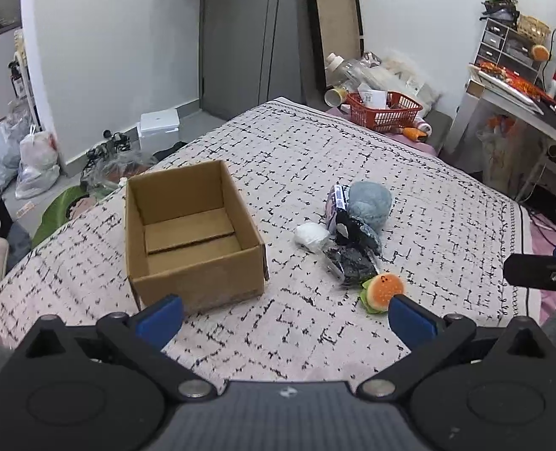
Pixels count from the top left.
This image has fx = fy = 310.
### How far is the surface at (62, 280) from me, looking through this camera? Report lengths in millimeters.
389 mm.

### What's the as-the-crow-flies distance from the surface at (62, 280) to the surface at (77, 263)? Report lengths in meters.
0.037 m.

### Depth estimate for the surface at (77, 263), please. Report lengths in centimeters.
41.0 cm.

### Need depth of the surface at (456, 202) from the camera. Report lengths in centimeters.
58.2 cm.

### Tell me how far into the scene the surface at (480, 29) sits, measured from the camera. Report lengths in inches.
30.1 in.

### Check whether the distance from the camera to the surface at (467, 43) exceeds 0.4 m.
Yes.

